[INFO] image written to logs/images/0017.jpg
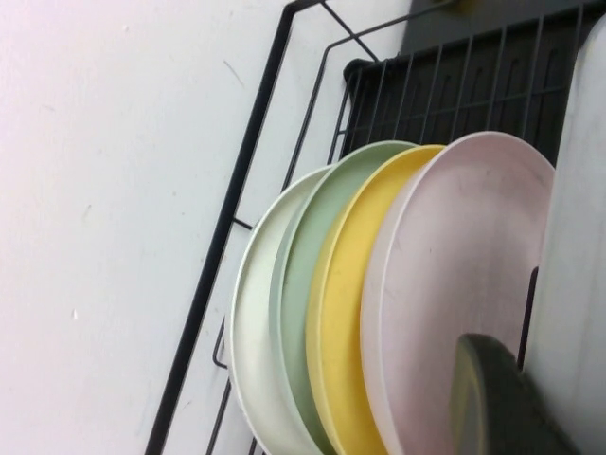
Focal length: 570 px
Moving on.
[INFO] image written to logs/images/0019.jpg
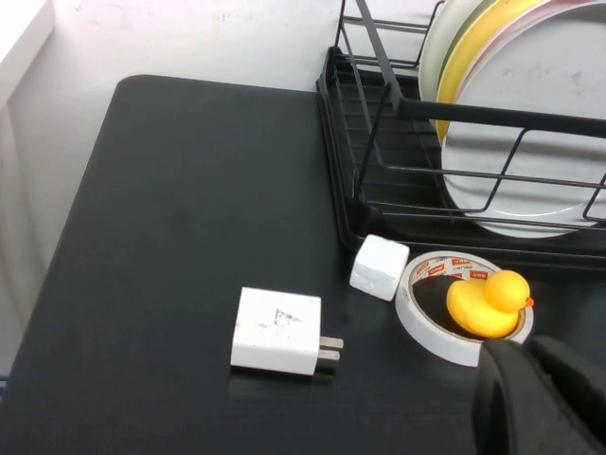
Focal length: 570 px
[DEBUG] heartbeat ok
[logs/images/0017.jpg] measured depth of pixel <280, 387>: 29.5 centimeters
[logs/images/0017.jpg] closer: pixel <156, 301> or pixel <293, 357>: pixel <293, 357>
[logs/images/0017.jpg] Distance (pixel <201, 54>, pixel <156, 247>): 16.2 centimeters
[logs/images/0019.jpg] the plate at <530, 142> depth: 47.6 centimeters
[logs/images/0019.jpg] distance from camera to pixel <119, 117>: 59.0 centimeters
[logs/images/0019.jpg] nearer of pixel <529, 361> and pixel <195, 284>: pixel <529, 361>
